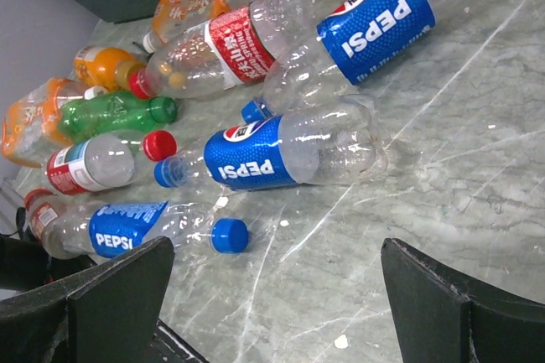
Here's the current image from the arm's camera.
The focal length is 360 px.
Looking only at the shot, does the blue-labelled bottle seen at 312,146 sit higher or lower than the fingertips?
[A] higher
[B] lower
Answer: [A]
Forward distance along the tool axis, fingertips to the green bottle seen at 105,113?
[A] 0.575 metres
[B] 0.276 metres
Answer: [B]
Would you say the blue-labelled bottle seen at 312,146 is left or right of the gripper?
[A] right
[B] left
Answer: [A]
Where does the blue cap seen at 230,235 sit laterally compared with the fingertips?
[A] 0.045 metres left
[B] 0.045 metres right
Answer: [A]
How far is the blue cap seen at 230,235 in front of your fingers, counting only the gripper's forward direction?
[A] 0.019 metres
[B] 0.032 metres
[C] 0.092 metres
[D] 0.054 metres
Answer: [C]
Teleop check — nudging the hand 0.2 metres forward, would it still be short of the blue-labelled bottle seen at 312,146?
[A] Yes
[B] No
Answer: [B]
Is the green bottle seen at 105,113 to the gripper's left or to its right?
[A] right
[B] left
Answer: [B]
